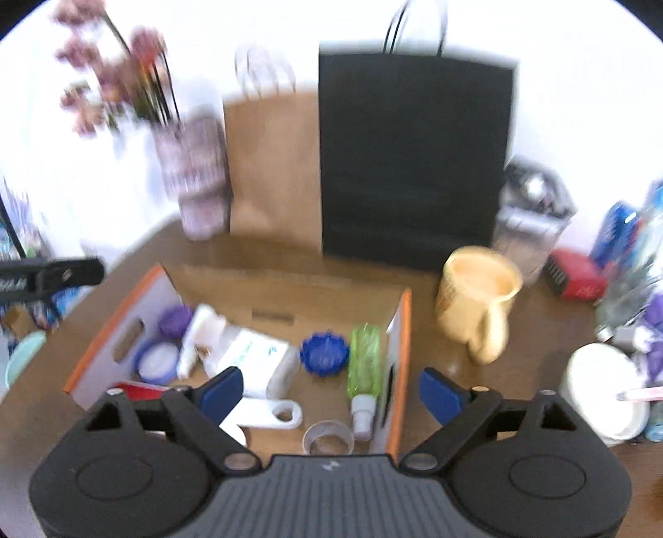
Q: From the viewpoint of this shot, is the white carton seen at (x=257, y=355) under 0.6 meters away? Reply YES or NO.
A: YES.
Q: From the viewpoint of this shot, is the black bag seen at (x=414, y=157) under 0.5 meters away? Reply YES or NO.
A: YES.
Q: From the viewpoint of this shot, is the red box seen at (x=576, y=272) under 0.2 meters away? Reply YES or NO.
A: NO.
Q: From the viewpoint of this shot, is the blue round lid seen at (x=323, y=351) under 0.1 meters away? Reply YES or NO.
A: NO.
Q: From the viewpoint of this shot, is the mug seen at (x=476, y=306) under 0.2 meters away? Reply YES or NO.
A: NO.
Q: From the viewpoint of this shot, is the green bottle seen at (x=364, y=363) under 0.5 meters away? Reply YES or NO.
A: YES.
